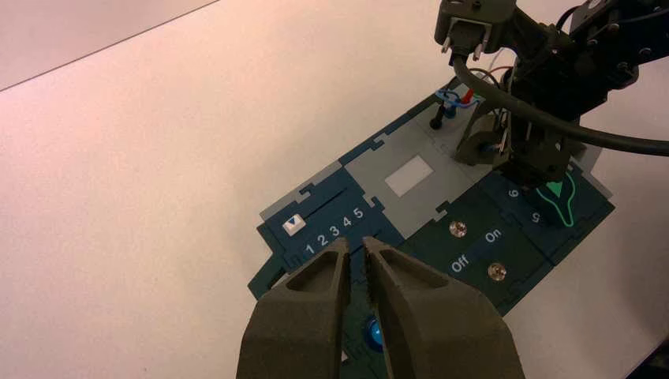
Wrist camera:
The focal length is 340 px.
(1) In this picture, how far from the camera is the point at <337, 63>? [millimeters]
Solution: About 511 mm
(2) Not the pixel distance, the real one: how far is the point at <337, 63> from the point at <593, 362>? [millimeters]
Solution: About 497 mm
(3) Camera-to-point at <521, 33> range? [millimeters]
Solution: About 228 mm
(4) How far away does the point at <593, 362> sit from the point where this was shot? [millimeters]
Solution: About 379 mm
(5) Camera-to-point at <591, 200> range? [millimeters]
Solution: About 352 mm
